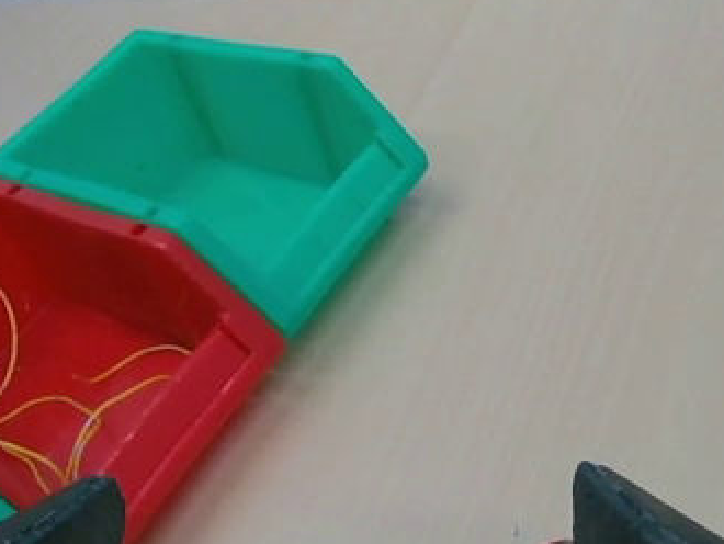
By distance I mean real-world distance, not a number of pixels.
* **dist pixel (x=187, y=374) to pixel (x=336, y=49):** 30 centimeters
* **farther-by pixel (x=336, y=49) vs pixel (x=334, y=60):** 16 centimeters
* **less depth (pixel (x=431, y=327) vs pixel (x=422, y=42)):** pixel (x=431, y=327)
* **range to the red bin at (x=207, y=402):** 35 centimeters
* **depth to pixel (x=376, y=485):** 34 centimeters
* **sensor-to-pixel (x=187, y=374) distance:** 35 centimeters
* **pixel (x=255, y=354) camera depth:** 36 centimeters
